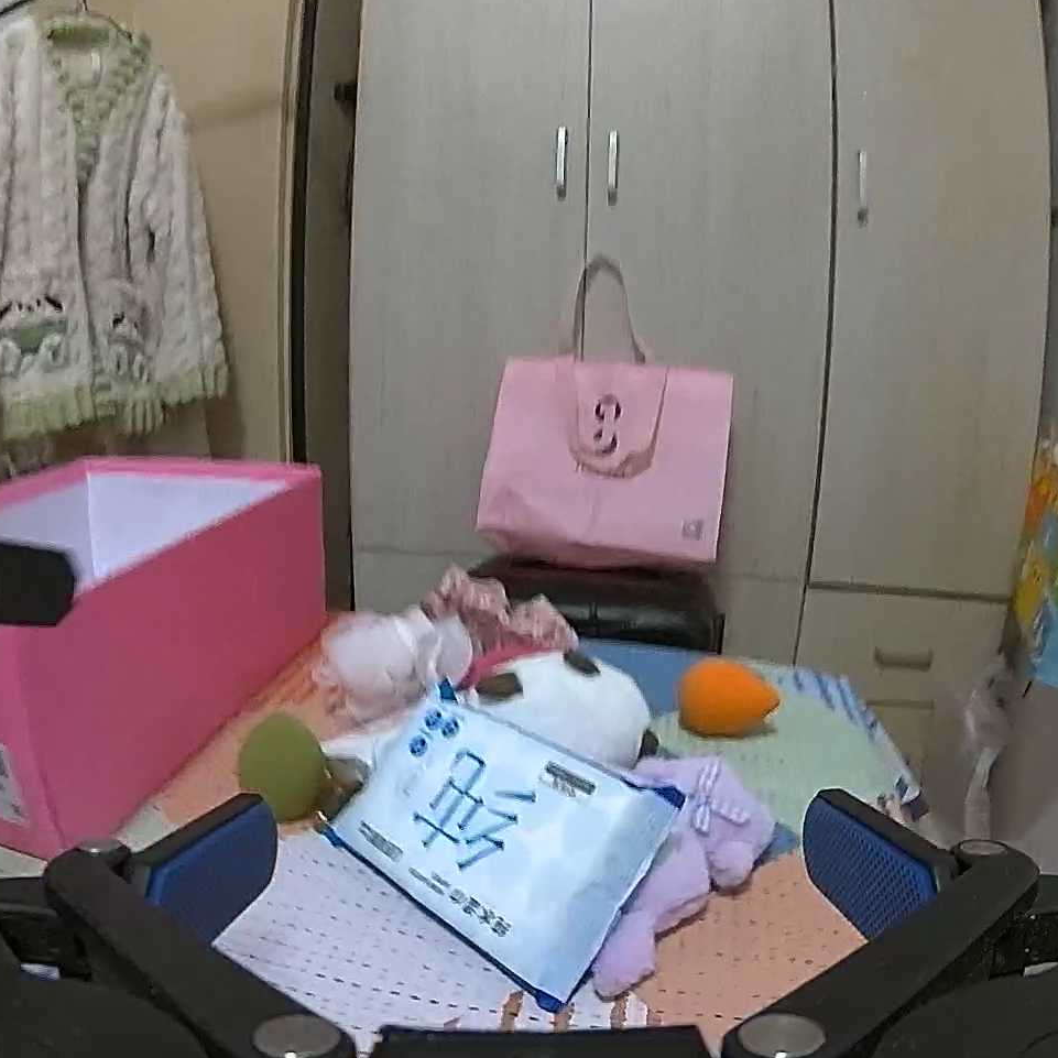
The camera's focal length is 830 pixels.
[request] Compared with panning right, does panning the camera left carry more or less chance of the orange sponge blocking the middle of the view?
[reply] less
[request] Pulling the purple plush toy to centre it in the picture: is the trailing edge its right or left side?
[reply] right
[request] The purple plush toy sits toward which compass direction, west or east, if this photo was taken with the camera level and looking north?
[reply] east
[request] Should someone behind the camera, looking the same way, grab the pink box located at 32,745 with their left or right hand if they want to reach across their body?
[reply] right
